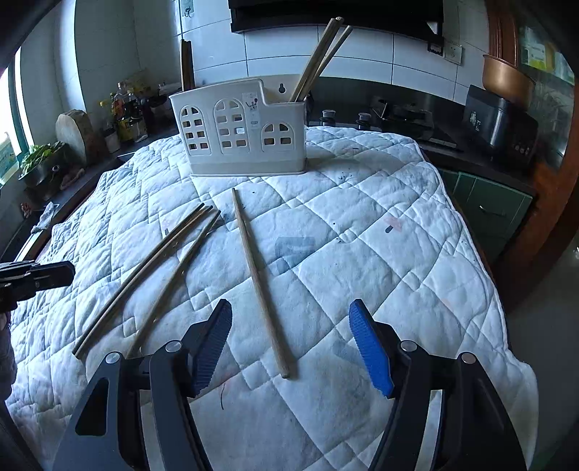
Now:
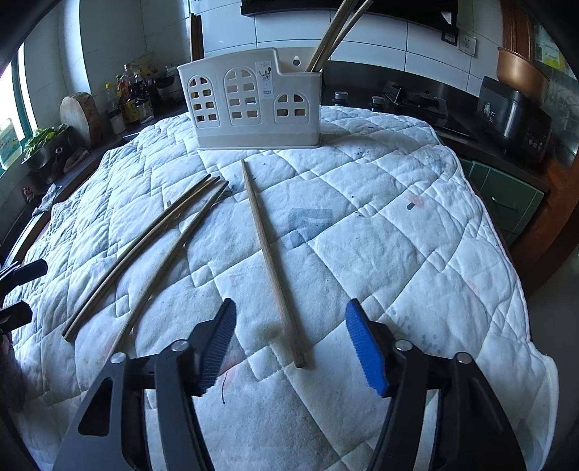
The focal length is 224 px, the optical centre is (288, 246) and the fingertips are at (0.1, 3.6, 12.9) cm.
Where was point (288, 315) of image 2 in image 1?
[275, 333]
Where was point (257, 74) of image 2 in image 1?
[244, 105]
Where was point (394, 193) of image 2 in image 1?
[374, 217]
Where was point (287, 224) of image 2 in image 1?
[274, 253]
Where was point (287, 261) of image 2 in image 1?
[274, 287]
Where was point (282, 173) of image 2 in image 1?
[269, 202]
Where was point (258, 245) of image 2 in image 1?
[248, 272]
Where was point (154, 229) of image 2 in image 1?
[154, 256]
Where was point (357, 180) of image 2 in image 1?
[339, 206]
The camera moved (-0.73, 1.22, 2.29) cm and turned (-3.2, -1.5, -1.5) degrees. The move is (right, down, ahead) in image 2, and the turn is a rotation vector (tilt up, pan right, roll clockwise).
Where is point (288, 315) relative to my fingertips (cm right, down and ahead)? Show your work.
In image 1: (275, 333)
Lens distortion: small
With the camera's turn undone = (275, 333) rotated by (3.2, 1.5, 1.5) degrees = (279, 319)
Parallax in x = 279 − 288 = -9 px, too small to triangulate
Depth by eye ≈ 13.5 cm
Right of the camera = (x − centre x) × depth / focal length = (288 − 288) × 13.5 / 224 = 0.0 cm
Down from the camera = (y − centre y) × depth / focal length = (315 − 246) × 13.5 / 224 = 4.2 cm
From the fingertips = (right, down, depth) − fingertips = (0.0, 4.2, 13.5) − (0.1, 3.6, 12.9) = (-0.1, 0.6, 0.6) cm
Would closing now pinch that exact spot? yes
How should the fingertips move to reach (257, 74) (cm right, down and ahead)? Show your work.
In image 1: (244, 105)
Lens distortion: too large to triangulate
Depth by eye ≈ 20.7 cm
Right of the camera ≈ -3.7 cm
Down from the camera ≈ -20.6 cm
From the fingertips = (right, down, depth) − fingertips = (-3.7, -20.6, 20.7) − (0.1, 3.6, 12.9) = (-3.8, -24.2, 7.8) cm
Would closing now pinch that exact spot? no
